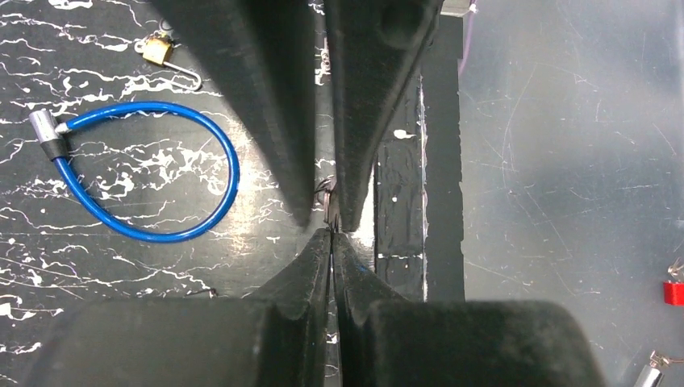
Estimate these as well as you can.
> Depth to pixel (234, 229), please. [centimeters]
About 44.4 centimeters.
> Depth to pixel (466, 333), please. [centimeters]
About 3.2 centimeters.
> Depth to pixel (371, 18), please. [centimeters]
About 6.1 centimeters.
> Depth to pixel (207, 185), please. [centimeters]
About 44.6 centimeters.
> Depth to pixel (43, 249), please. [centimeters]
About 41.9 centimeters.
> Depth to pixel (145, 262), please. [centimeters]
About 42.9 centimeters.
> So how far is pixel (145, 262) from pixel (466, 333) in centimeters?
About 47.3 centimeters.
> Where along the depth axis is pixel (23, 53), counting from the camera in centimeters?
About 43.9 centimeters.
